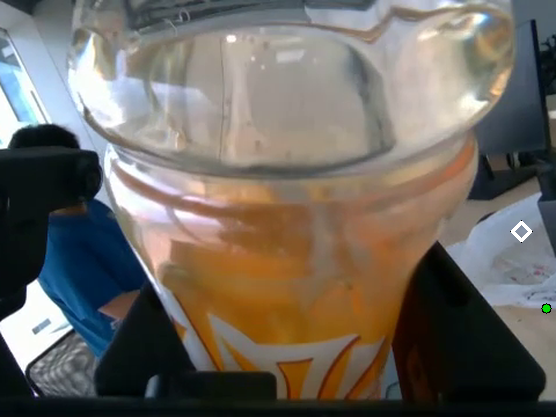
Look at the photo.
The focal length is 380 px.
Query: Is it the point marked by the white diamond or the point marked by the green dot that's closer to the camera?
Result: point marked by the green dot
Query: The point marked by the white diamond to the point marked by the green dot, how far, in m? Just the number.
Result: 0.230
